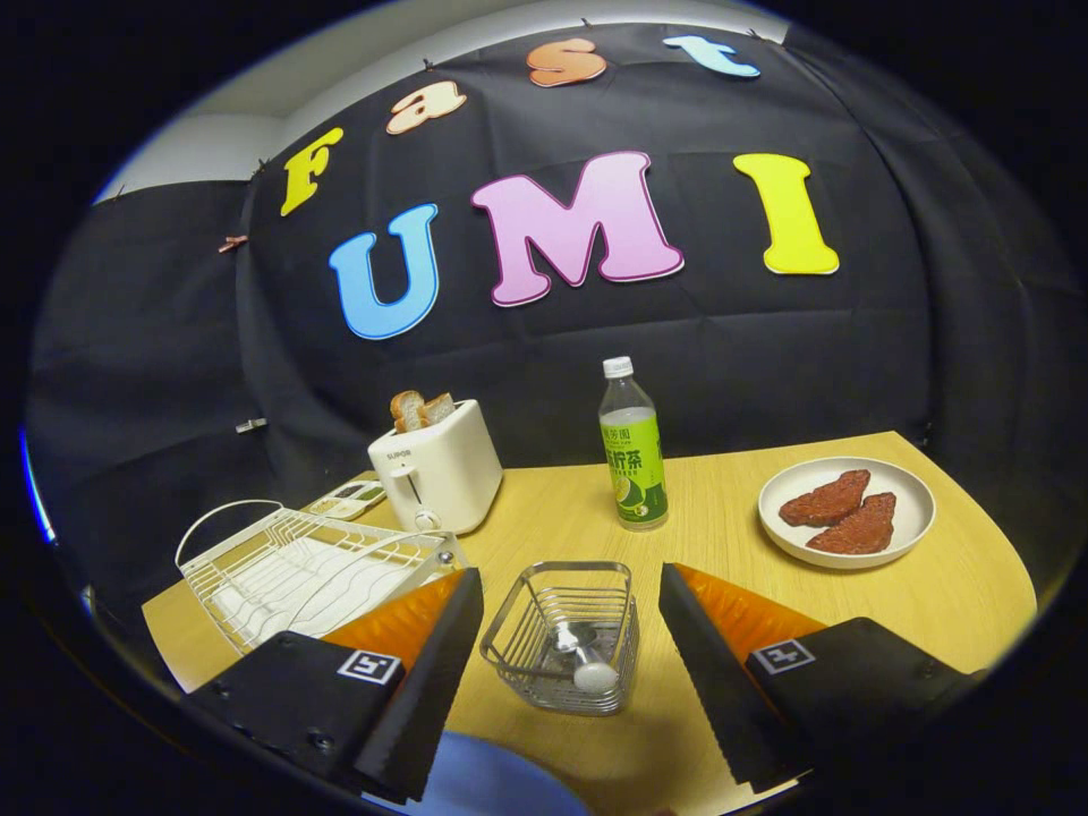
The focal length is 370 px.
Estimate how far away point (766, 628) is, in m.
0.082
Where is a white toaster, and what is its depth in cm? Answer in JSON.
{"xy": [436, 470], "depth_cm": 42.2}
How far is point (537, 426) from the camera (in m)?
0.689
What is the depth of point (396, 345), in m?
0.699
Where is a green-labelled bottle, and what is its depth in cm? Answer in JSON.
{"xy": [632, 449], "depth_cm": 35.9}
